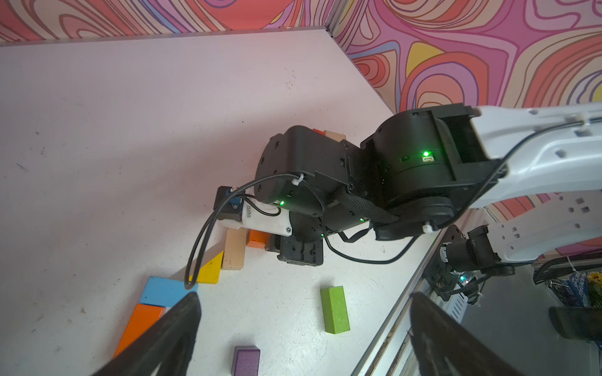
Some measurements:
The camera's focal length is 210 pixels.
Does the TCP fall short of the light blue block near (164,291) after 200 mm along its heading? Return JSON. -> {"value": false}
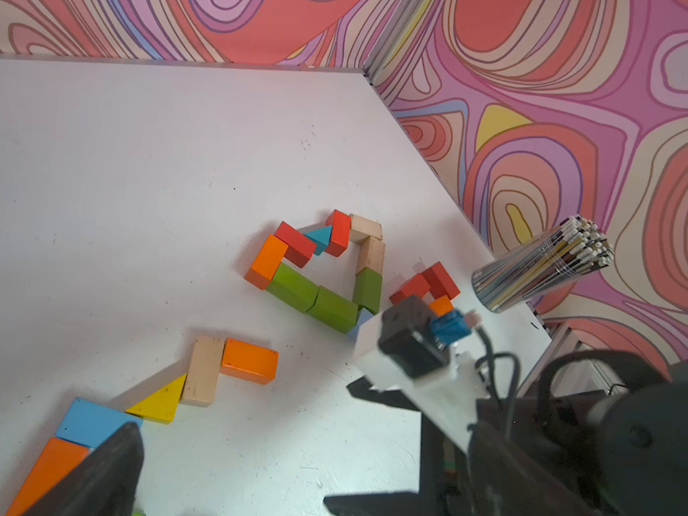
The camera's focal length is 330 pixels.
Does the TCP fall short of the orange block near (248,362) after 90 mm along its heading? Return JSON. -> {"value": true}
